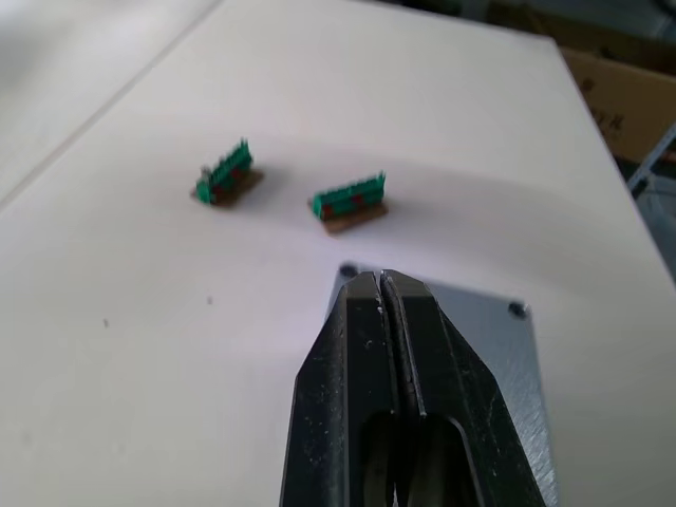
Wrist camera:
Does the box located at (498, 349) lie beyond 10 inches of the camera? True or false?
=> False
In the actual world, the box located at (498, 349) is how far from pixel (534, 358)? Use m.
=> 0.014 metres
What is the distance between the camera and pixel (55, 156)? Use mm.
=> 258 millimetres
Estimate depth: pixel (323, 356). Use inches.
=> 2.6 inches
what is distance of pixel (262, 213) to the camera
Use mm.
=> 248 millimetres
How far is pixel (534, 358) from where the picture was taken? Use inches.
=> 5.7 inches
